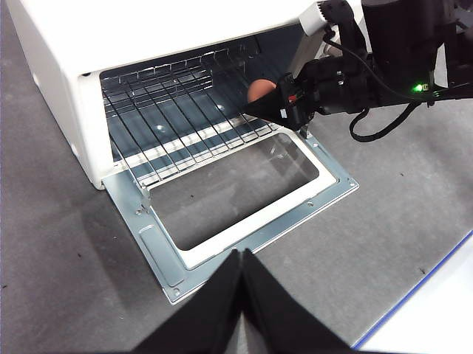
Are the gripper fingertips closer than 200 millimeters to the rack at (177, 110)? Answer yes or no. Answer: No.
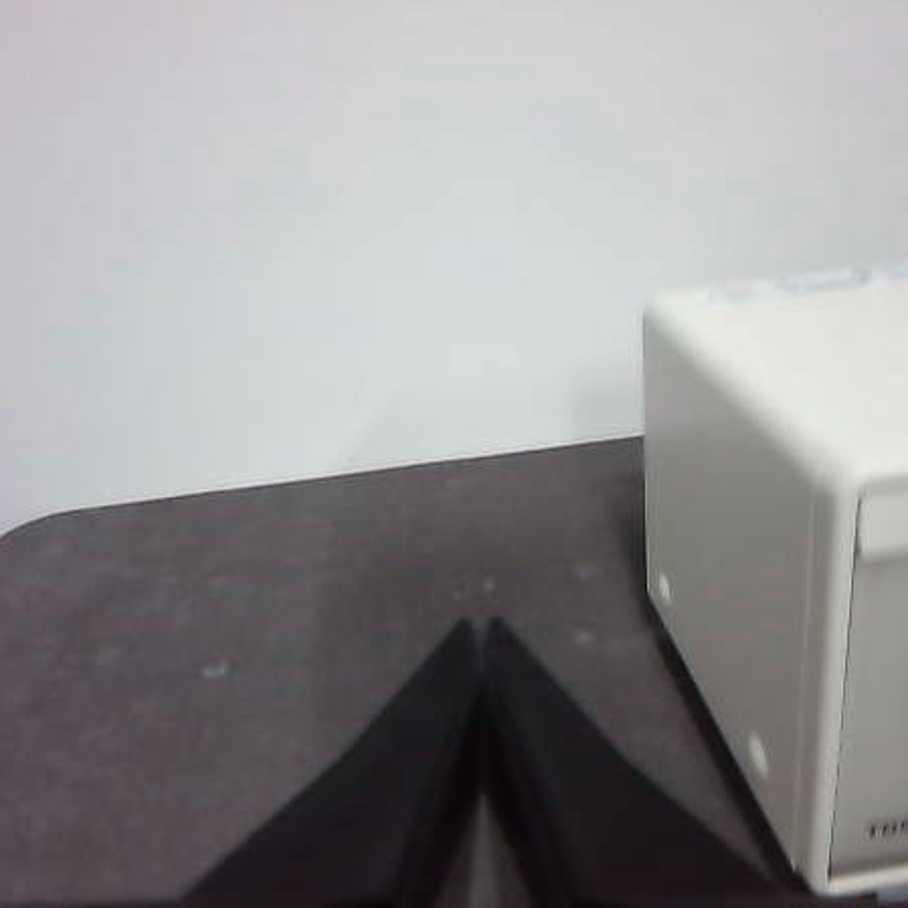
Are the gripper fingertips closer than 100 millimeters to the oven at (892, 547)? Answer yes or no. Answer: No.
